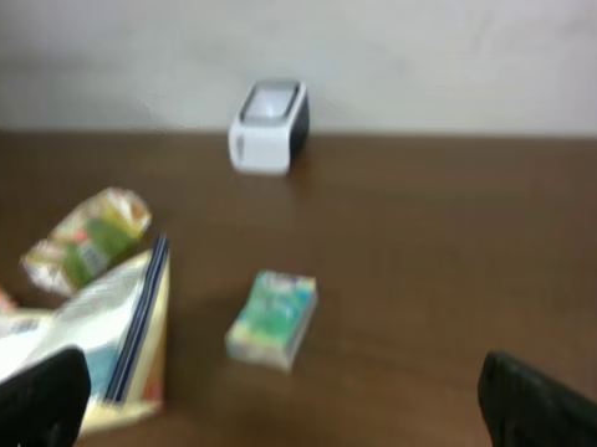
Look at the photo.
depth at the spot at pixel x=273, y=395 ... 28.8 centimeters
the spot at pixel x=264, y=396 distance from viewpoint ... 28.8 centimeters
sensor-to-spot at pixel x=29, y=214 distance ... 55.0 centimeters
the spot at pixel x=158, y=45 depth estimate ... 65.4 centimeters
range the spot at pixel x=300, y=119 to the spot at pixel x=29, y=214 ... 40.5 centimeters
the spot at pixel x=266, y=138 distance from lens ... 53.1 centimeters
